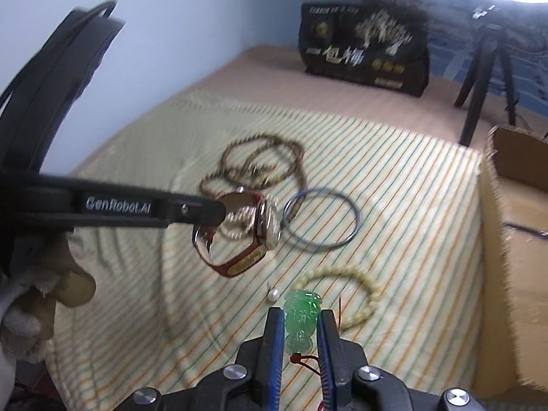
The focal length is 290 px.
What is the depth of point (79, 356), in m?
0.204
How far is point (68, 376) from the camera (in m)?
0.190
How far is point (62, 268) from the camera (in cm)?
10.6
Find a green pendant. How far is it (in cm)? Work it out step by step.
Position in the image: (303, 320)
Edges: (303, 289), (303, 353)
Span in pixels = 353 − 289 = 64 px
Actual span ≈ 2.9 cm
Depth = focal length × actual span / span in pixels = 290 × 2.9 / 64 = 13.1 cm
